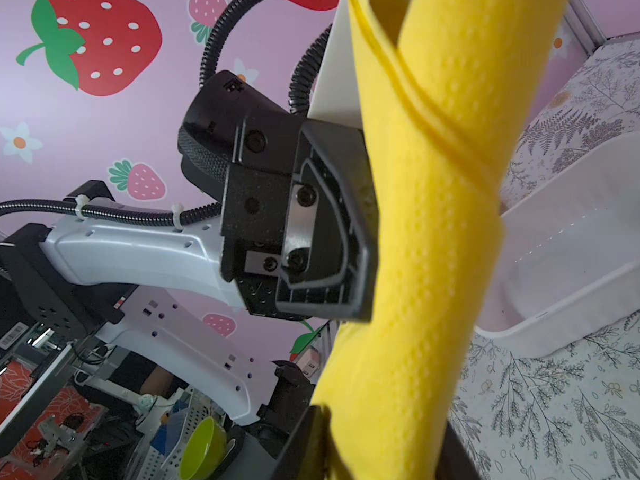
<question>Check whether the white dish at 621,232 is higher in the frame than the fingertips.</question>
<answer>Yes.</answer>
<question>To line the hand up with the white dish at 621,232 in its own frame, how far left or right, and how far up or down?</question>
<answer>Move the gripper 27.4 centimeters right and 9.5 centimeters down.</answer>
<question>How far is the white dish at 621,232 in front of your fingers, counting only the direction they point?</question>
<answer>27.8 centimeters more.</answer>
